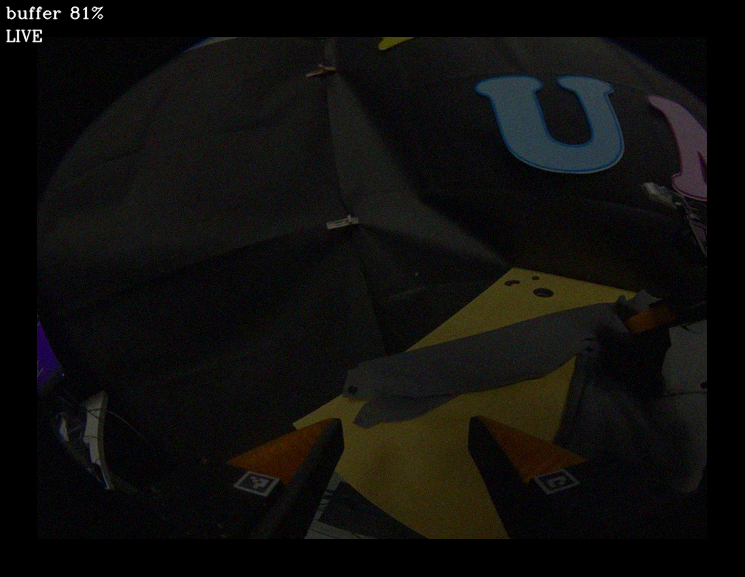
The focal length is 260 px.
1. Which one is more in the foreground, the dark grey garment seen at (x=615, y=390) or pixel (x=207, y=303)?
dark grey garment seen at (x=615, y=390)
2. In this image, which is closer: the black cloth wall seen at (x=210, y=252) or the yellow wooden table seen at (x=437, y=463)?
yellow wooden table
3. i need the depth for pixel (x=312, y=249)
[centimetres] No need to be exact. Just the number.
73
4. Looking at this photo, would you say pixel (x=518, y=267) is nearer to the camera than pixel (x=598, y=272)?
No.
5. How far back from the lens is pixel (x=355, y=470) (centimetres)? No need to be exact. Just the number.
25
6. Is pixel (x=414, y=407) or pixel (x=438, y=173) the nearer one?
pixel (x=414, y=407)
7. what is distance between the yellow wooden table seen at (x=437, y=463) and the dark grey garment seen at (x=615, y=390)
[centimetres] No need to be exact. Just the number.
30
